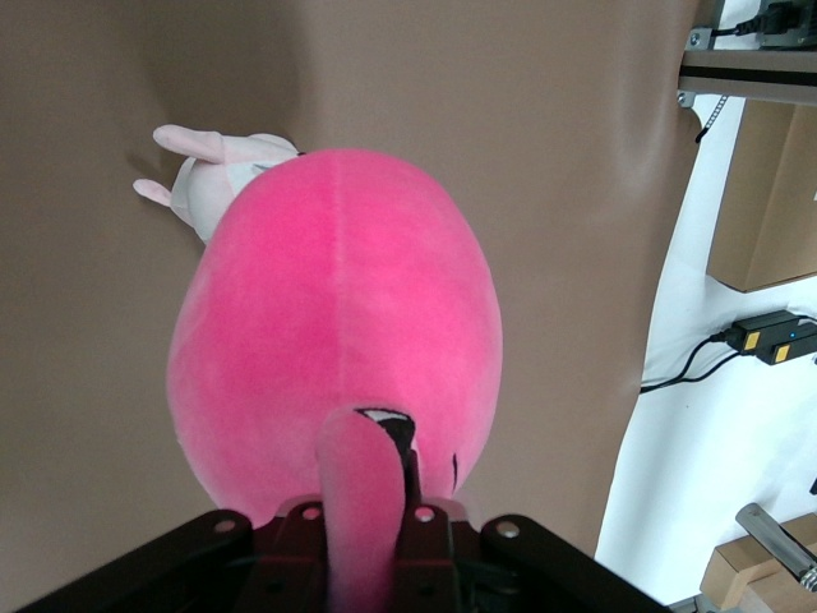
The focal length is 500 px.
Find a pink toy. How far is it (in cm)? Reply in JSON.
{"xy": [341, 296], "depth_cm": 16.7}
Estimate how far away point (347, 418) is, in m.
0.135
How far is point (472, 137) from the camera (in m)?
0.521
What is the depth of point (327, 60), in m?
0.448
